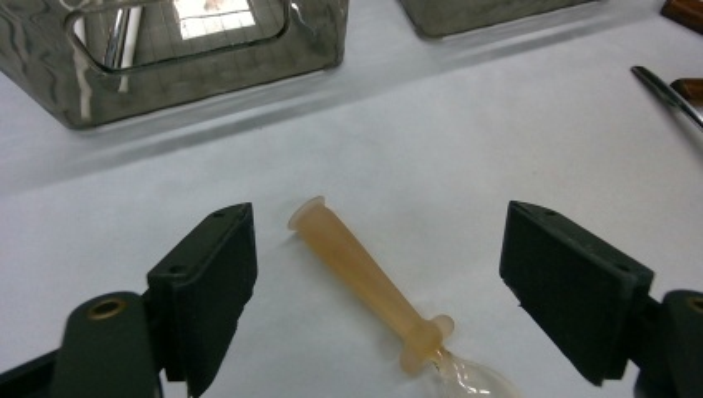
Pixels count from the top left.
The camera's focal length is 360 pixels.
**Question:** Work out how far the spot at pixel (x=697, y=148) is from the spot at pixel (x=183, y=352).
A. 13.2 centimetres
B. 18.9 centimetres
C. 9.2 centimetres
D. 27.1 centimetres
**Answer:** D

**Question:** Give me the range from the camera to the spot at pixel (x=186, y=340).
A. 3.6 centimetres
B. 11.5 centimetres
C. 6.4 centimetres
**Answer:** C

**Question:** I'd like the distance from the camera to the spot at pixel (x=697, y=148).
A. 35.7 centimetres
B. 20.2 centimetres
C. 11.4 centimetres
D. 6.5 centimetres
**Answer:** B

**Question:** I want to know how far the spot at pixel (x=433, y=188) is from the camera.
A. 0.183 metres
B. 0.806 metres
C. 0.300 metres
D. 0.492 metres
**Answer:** A

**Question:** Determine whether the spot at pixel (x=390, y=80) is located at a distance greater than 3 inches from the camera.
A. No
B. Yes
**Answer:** B

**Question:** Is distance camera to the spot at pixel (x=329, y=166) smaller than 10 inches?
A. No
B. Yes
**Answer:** B

